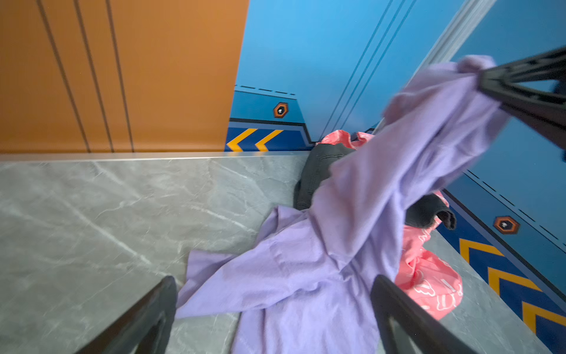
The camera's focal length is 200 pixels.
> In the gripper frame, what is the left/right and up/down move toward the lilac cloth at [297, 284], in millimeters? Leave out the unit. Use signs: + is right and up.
33, -185
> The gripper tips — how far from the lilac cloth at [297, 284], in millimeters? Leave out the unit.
232
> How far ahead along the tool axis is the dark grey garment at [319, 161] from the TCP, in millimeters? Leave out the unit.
414
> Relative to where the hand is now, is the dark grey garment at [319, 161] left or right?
right
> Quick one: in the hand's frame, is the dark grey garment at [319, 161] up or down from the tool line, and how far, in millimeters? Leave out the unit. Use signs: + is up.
-117
